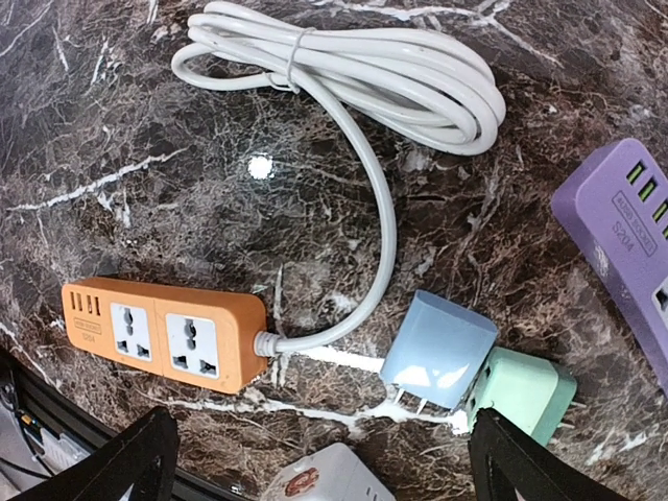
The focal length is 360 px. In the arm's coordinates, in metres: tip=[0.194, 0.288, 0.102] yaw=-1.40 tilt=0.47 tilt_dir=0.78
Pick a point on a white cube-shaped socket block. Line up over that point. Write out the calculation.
White cube-shaped socket block: pixel (332, 474)
Where the gripper would land: (374, 339)
Error right in the picture: about -0.015 m
Error up in the picture: about -0.067 m
Picture right, in the arm's axes = (cos(yaw), sin(yaw)) = (cos(-1.40), sin(-1.40)) = (0.170, -0.985)
Picture up, in the arm's axes = (-sin(yaw), cos(yaw)) = (0.985, 0.170)
Move = error right * picture right + error up * picture up = -0.015 * (0.170, -0.985) + (-0.067) * (0.985, 0.170) = (-0.069, 0.003) m
New position = tip + move = (0.194, 0.288) + (-0.069, 0.003) = (0.125, 0.291) m
Length of the move = sqrt((-0.069)^2 + 0.003^2) = 0.069 m
Already lined up (within 0.02 m)? 0.069 >= 0.02, so no
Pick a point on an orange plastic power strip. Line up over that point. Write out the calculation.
Orange plastic power strip: pixel (184, 334)
Where the gripper would land: (374, 339)
Error right in the picture: about -0.098 m
Error up in the picture: about 0.002 m
Picture right, in the arm's axes = (cos(yaw), sin(yaw)) = (cos(-1.40), sin(-1.40)) = (0.170, -0.985)
Picture up, in the arm's axes = (-sin(yaw), cos(yaw)) = (0.985, 0.170)
Move = error right * picture right + error up * picture up = -0.098 * (0.170, -0.985) + 0.002 * (0.985, 0.170) = (-0.015, 0.097) m
New position = tip + move = (0.194, 0.288) + (-0.015, 0.097) = (0.179, 0.385) m
Length of the move = sqrt((-0.015)^2 + 0.097^2) = 0.098 m
Already lined up (within 0.02 m)? 0.098 >= 0.02, so no
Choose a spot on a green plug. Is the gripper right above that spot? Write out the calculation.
Green plug: pixel (532, 390)
Where the gripper would land: (374, 339)
Error right in the picture: about 0.079 m
Error up in the picture: about -0.015 m
Picture right, in the arm's axes = (cos(yaw), sin(yaw)) = (cos(-1.40), sin(-1.40)) = (0.170, -0.985)
Picture up, in the arm's axes = (-sin(yaw), cos(yaw)) = (0.985, 0.170)
Move = error right * picture right + error up * picture up = 0.079 * (0.170, -0.985) + (-0.015) * (0.985, 0.170) = (-0.001, -0.080) m
New position = tip + move = (0.194, 0.288) + (-0.001, -0.080) = (0.193, 0.208) m
Length of the move = sqrt((-0.001)^2 + (-0.080)^2) = 0.080 m
Lined up (within 0.02 m)? 0.080 >= 0.02, so no
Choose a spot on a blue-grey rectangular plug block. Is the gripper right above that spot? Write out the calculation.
Blue-grey rectangular plug block: pixel (444, 341)
Where the gripper would land: (374, 339)
Error right in the picture: about 0.034 m
Error up in the picture: about 0.009 m
Picture right, in the arm's axes = (cos(yaw), sin(yaw)) = (cos(-1.40), sin(-1.40)) = (0.170, -0.985)
Picture up, in the arm's axes = (-sin(yaw), cos(yaw)) = (0.985, 0.170)
Move = error right * picture right + error up * picture up = 0.034 * (0.170, -0.985) + 0.009 * (0.985, 0.170) = (0.015, -0.032) m
New position = tip + move = (0.194, 0.288) + (0.015, -0.032) = (0.209, 0.256) m
Length of the move = sqrt(0.015^2 + (-0.032)^2) = 0.035 m
Lined up (within 0.02 m)? 0.035 >= 0.02, so no
